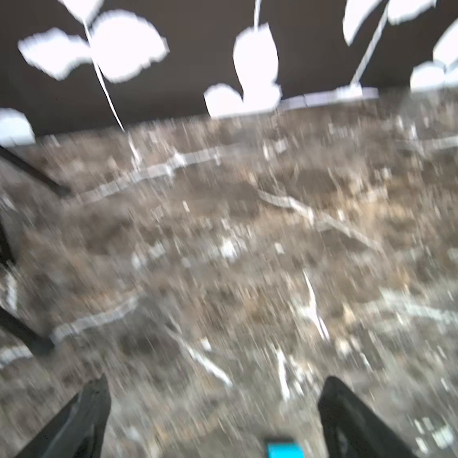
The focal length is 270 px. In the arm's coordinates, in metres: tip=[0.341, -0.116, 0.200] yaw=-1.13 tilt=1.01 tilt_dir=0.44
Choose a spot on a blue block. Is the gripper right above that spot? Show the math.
Blue block: at (286, 456)
Spot straight below the gripper: (208, 401)
Offset right in the picture ≈ 0.067 m
Offset up in the picture ≈ -0.039 m
Picture right, in the arm's axes = (cos(yaw), sin(yaw)) = (cos(-1.13), sin(-1.13)) = (0.427, -0.904)
Picture up, in the arm's axes = (-sin(yaw), cos(yaw)) = (0.904, 0.427)
Move = offset right × picture right + offset up × picture up = 0.067 × (0.427, -0.904) + (-0.039) × (0.904, 0.427) = (-0.007, -0.077) m
New position = tip + move = (0.341, -0.116) + (-0.007, -0.077) = (0.334, -0.193) m
Length of the move = √((-0.007)² + (-0.077)²) = 0.077 m
Lined up (within 0.02 m)? 0.077 ≥ 0.02, so no
